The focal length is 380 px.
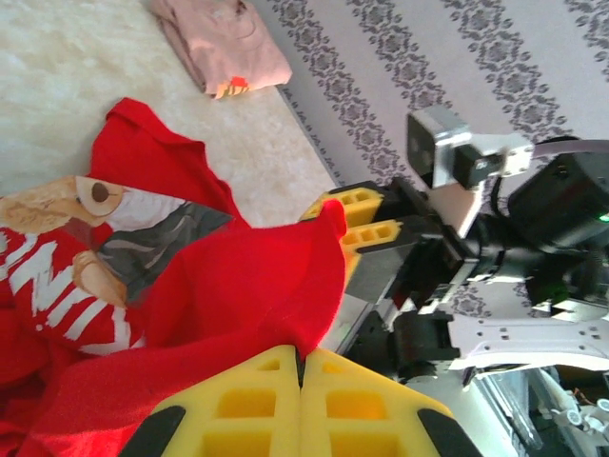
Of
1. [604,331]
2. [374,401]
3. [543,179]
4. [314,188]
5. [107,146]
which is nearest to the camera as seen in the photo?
[374,401]

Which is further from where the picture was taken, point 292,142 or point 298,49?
point 298,49

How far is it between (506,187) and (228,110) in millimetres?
501

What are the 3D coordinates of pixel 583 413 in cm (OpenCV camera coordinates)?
(84.7, 53.9, 109.9)

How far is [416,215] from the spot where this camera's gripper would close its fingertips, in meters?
0.18

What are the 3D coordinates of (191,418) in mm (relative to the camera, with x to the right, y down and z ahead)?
(-18, 31, 61)

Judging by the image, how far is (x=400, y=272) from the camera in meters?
0.25

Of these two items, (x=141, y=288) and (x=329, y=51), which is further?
(x=329, y=51)

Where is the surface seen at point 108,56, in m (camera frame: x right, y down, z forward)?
(-0.238, -0.220, 0.465)

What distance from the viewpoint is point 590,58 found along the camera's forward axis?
55.9 centimetres

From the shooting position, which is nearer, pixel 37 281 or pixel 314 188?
pixel 37 281

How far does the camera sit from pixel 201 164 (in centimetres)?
46.6

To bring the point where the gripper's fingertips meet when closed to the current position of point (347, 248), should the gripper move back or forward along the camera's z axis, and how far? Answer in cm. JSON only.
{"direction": "forward", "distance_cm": 13.7}

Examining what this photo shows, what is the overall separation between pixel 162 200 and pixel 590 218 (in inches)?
13.98

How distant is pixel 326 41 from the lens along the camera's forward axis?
743 mm

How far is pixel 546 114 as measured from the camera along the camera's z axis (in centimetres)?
61.1

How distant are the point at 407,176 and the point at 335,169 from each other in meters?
0.16

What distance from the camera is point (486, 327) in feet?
1.56

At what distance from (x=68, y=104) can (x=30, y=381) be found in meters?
0.28

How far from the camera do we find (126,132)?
1.384 feet

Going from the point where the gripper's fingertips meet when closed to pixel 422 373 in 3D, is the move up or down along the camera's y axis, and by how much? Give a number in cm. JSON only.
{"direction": "down", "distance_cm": 14.7}

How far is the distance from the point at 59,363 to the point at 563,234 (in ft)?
1.20

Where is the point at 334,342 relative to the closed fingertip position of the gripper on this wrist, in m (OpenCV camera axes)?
(0.053, 0.131, 0.466)

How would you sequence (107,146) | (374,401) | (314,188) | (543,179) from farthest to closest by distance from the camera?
(314,188) → (107,146) → (543,179) → (374,401)

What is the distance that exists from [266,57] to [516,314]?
0.69 metres

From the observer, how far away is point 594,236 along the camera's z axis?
0.838 ft

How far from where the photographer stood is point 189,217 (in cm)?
40.1
